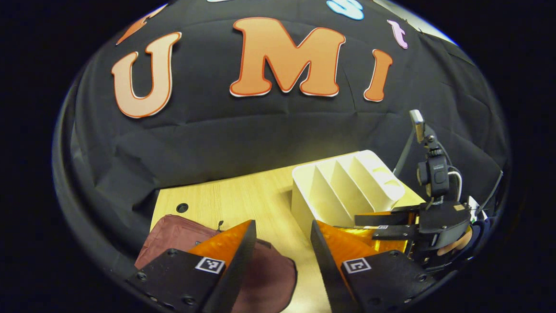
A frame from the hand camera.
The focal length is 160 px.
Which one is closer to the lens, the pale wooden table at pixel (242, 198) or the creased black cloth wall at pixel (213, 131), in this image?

creased black cloth wall

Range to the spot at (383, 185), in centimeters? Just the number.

40.6

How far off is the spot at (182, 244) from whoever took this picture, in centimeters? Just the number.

29.9

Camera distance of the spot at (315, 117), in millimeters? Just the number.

593

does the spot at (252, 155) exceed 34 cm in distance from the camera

Yes

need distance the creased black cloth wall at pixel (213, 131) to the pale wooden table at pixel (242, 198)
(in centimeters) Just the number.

31.6

